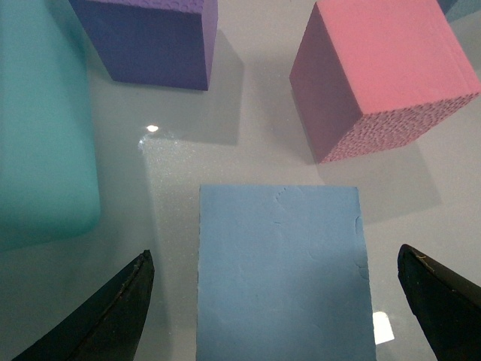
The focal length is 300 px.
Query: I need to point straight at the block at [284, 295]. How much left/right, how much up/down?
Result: Right: 1 cm; down: 1 cm
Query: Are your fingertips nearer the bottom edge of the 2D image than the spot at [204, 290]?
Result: No
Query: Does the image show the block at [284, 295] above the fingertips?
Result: No
